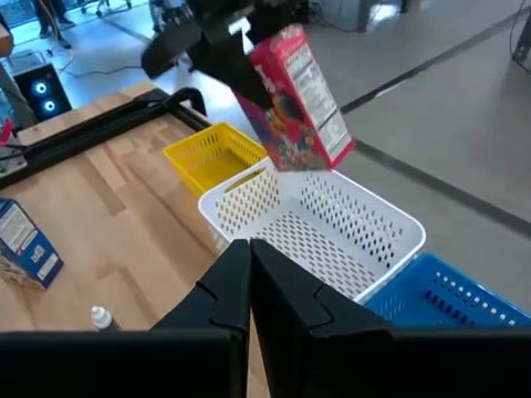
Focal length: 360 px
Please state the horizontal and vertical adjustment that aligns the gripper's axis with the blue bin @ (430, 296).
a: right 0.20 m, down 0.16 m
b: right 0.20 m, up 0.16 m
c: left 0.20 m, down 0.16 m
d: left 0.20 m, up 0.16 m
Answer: a
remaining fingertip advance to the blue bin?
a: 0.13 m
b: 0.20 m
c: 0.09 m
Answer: b
